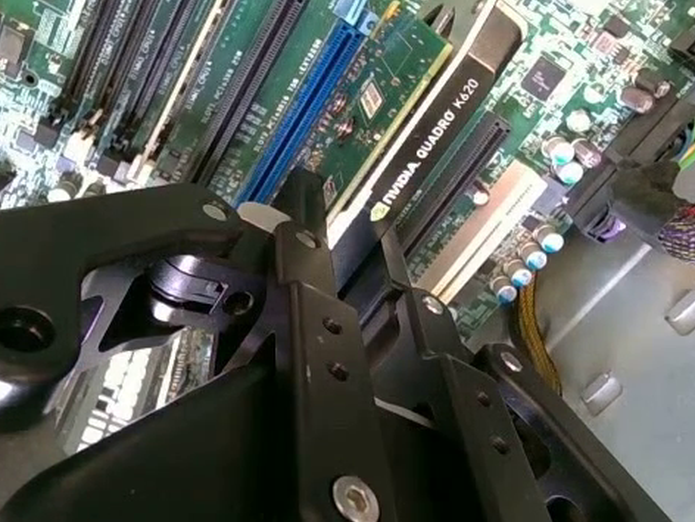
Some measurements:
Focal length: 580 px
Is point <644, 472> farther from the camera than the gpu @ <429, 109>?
Yes.
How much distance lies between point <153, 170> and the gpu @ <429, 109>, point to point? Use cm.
That's roughly 11 cm.
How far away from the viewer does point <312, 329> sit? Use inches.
The camera is 3 in from point <312, 329>.
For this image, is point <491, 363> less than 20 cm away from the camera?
Yes.
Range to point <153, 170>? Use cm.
That's 20 cm.
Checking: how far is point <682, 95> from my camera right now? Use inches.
About 8 in.
